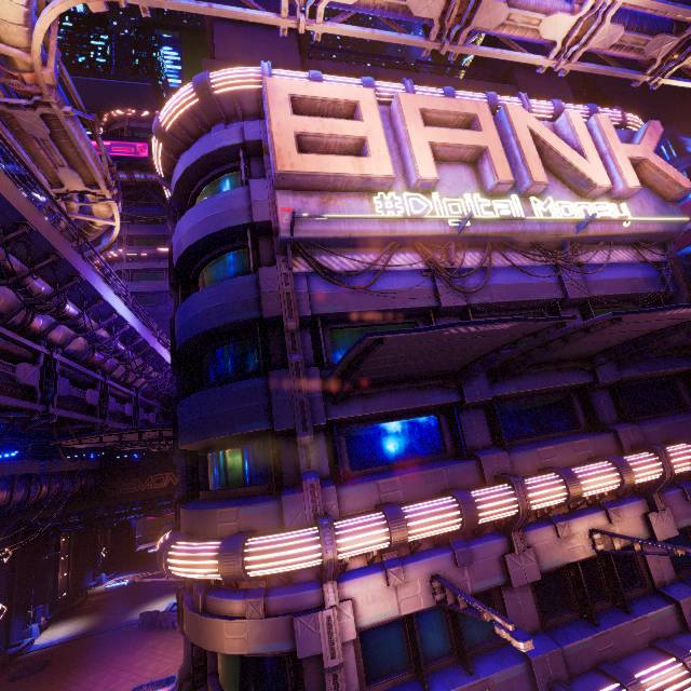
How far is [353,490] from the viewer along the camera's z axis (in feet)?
28.5

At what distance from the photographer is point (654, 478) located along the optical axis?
10.2 meters

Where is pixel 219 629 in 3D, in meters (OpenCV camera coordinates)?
(-2.88, 6.50, 7.90)

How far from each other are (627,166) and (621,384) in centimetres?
783

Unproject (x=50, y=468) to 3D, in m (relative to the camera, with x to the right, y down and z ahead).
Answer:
(-17.76, 7.37, 20.78)

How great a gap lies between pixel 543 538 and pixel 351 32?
16.3m

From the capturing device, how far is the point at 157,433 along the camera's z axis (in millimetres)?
13664

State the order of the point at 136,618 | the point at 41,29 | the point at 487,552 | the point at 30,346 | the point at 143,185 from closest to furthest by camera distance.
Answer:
1. the point at 487,552
2. the point at 41,29
3. the point at 30,346
4. the point at 136,618
5. the point at 143,185

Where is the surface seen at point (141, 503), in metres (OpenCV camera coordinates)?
(-19.00, 14.76, 32.25)

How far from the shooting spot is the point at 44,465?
68.4 ft

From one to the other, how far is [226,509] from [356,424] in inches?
153

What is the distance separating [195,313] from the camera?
1015 cm

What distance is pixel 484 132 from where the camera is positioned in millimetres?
11227

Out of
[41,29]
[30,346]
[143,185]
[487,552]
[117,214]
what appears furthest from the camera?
[143,185]

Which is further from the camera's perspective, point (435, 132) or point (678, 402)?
point (678, 402)

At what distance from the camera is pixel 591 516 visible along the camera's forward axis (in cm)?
989

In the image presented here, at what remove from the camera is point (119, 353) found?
1862cm

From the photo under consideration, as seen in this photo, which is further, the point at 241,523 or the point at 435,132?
the point at 435,132

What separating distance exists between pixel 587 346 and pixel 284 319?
8.58 meters

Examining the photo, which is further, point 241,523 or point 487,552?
point 487,552

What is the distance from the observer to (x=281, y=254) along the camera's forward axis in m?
9.86

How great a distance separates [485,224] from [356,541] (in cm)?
974

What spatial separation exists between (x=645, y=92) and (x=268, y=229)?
77631 millimetres
